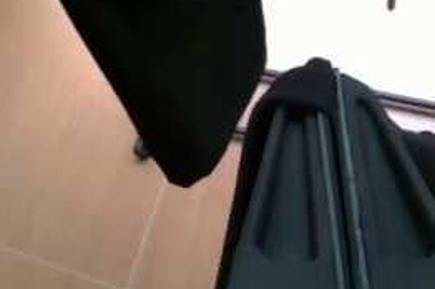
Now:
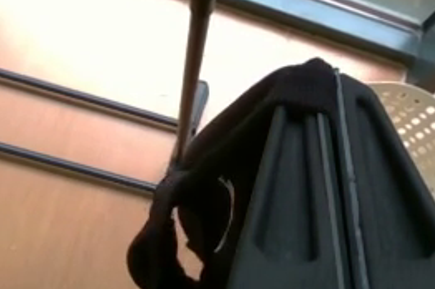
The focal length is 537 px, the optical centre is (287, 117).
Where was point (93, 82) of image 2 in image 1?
[364, 76]
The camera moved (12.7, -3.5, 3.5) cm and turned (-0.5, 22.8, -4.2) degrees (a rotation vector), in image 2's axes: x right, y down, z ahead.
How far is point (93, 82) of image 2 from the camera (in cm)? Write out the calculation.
Match in image 1: (364, 76)
Lens distortion: small
Corrected for the turn = (364, 76) rotated by (0.5, -22.8, 4.2) degrees = (150, 68)
Shift in x = 150 - 93 = 57 px
Pixels from centre = 150 - 287 = -137 px
Depth = (focal length * move right - pixels from centre * move ahead) / shift = (537 * 12.7 - (-137) * 3.5) / 57 = (6819.9 - (-479.5)) / 57 = 7299.4 / 57 = 128.1 cm
